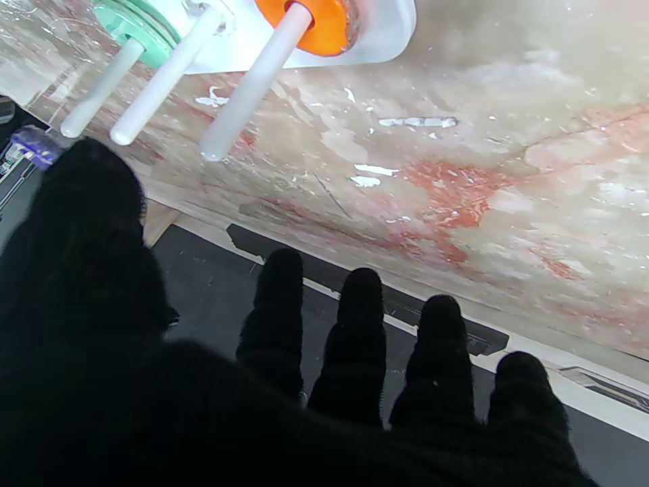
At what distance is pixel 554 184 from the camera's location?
221 mm

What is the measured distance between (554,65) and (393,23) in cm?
7.0

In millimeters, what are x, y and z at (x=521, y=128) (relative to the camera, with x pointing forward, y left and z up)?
(191, -103, 60)

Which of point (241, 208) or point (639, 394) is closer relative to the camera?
point (639, 394)

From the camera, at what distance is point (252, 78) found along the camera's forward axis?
0.447 feet

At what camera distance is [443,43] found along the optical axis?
6.47 inches

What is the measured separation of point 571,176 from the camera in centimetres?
20.8

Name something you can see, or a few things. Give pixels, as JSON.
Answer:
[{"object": "green ring", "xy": [129, 31]}]

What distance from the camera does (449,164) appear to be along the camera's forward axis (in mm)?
251

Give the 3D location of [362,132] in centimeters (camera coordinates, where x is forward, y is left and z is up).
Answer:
(26.0, -2.7, 7.9)

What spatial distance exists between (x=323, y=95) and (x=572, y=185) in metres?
0.161

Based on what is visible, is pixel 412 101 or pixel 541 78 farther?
pixel 412 101

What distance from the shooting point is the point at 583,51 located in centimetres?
14.0

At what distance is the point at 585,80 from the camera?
0.492ft

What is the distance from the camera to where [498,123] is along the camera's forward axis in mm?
195

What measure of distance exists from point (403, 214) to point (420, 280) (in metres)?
0.222

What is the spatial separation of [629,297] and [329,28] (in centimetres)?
33.9

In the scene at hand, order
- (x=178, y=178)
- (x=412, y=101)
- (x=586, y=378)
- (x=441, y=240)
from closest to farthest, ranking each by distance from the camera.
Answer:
(x=412, y=101) < (x=441, y=240) < (x=586, y=378) < (x=178, y=178)
